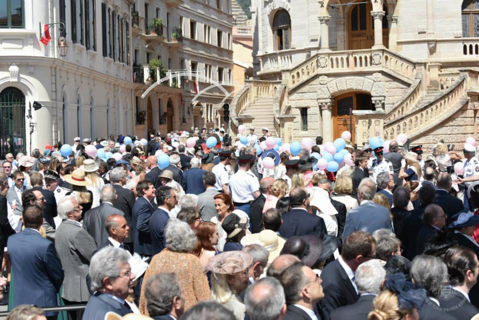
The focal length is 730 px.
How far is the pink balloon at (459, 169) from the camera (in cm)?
1408.6
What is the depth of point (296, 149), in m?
15.977
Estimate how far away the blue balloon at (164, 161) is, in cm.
1425.0
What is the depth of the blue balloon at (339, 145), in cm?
1670.3
